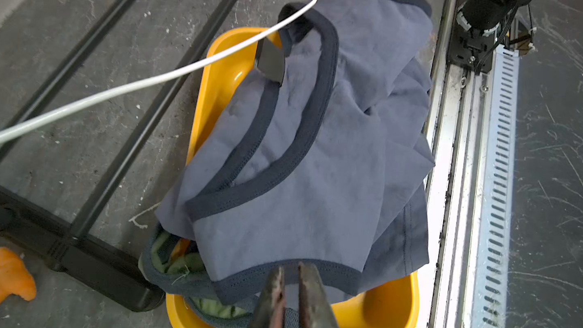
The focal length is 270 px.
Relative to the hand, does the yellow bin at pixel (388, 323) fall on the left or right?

Right.

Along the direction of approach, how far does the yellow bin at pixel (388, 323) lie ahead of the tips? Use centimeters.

10.2 centimeters.

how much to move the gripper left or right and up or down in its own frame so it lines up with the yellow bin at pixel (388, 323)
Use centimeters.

9.8 centimeters to the right / 20.0 centimeters down.

